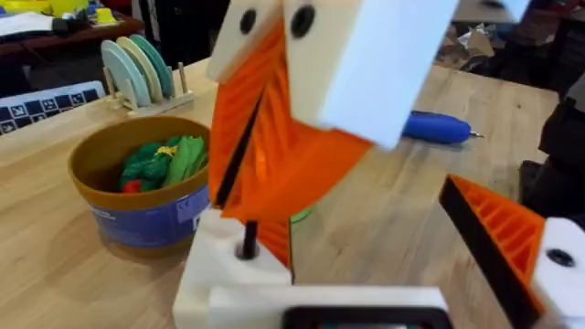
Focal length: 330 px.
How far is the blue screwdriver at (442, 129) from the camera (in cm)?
54.2
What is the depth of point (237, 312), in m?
0.097
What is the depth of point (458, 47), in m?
1.443
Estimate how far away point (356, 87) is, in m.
0.101
